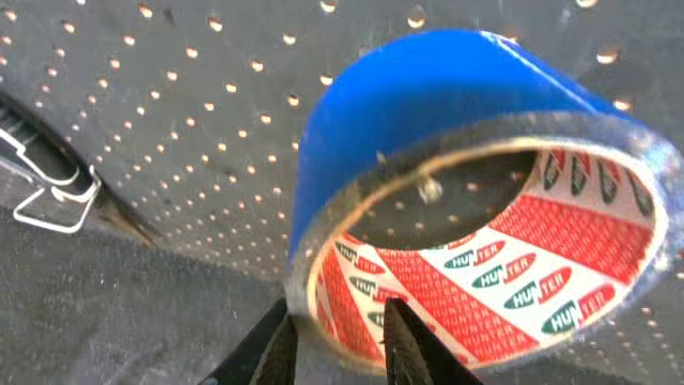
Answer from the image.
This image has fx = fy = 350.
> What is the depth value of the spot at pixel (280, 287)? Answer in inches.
12.1 in
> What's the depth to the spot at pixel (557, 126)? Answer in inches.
2.5 in
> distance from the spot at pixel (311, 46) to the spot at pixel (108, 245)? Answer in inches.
12.1 in
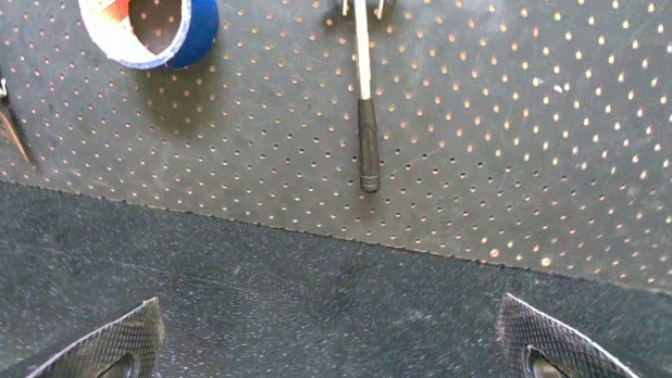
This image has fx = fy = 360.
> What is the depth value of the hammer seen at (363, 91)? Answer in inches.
12.2 in
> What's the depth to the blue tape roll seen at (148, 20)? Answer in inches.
12.4 in
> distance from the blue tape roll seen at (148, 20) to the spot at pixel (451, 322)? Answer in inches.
14.7 in
